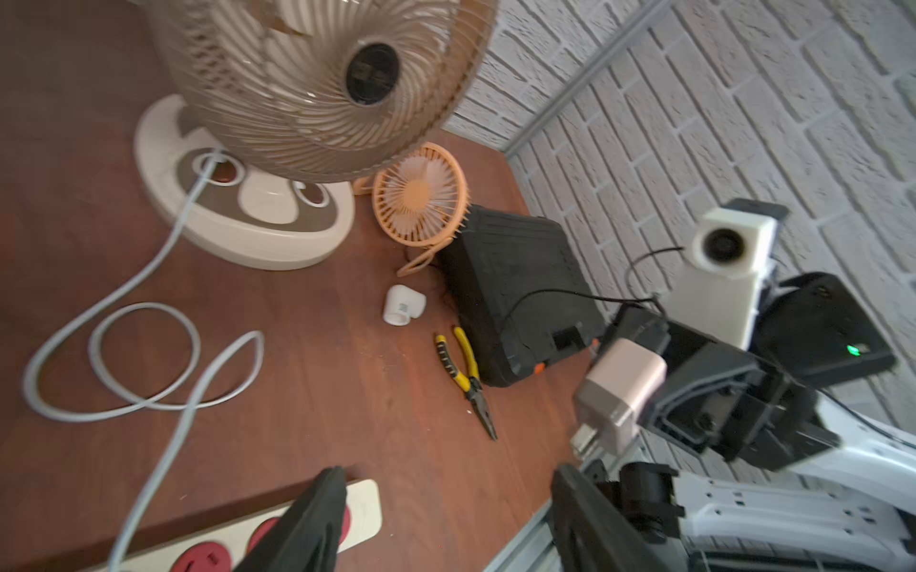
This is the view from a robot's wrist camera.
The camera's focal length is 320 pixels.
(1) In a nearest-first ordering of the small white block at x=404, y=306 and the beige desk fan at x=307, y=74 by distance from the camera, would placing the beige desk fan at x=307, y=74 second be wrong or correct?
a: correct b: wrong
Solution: b
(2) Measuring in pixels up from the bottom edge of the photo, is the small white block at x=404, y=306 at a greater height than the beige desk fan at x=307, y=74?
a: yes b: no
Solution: b
